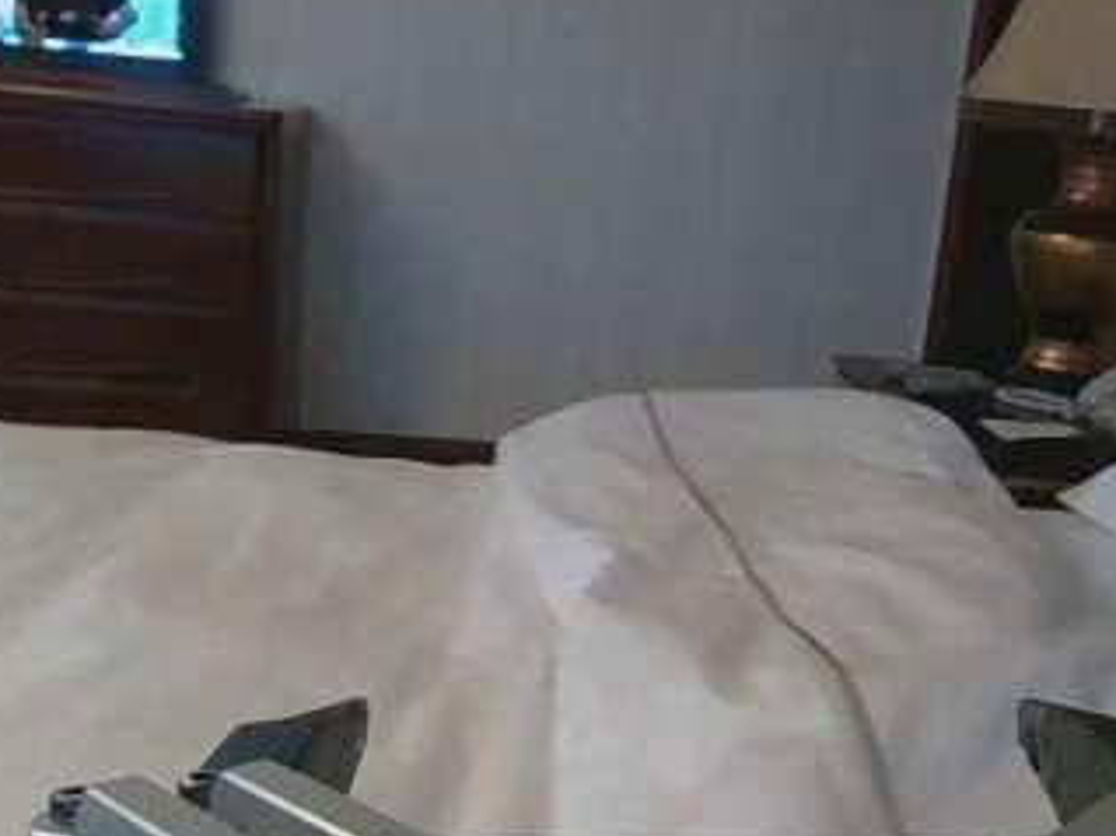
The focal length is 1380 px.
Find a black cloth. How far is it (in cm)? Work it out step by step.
Pixel: (68, 1)
Endpoints: (26, 1), (124, 1)
Size in pixels = 124 - 26 = 98 px
Physical size: about 21.5 cm
Depth = focal length * physical size / size in pixels = 1380 * 21.5 / 98 = 302.8 cm
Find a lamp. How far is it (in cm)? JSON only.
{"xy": [1110, 43], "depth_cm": 195.0}
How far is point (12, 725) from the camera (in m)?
0.761
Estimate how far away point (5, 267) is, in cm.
273.9
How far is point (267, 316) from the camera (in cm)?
282.3
